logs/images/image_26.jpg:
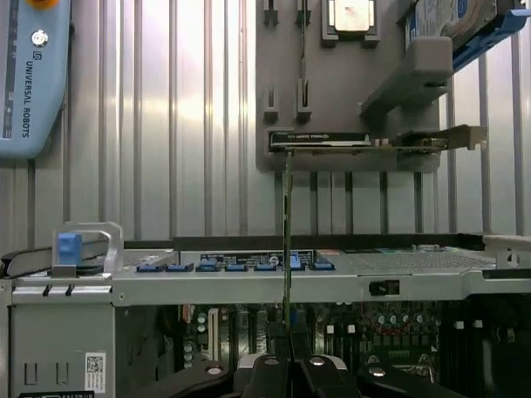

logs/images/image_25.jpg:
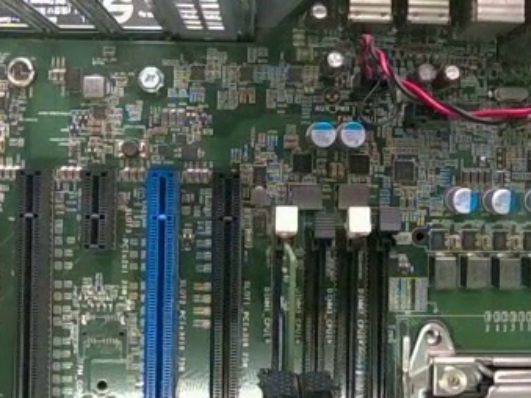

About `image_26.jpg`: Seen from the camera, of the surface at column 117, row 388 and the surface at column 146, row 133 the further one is the surface at column 146, row 133.
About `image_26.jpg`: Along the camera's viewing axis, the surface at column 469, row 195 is 39.0 centimetres out.
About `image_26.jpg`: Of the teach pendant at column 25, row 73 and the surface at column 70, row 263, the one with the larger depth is the teach pendant at column 25, row 73.
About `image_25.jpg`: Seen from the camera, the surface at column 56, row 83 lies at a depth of 20.0 centimetres.
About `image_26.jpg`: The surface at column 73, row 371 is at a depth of 21.6 centimetres.
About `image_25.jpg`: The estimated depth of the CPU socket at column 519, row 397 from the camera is 20.0 centimetres.
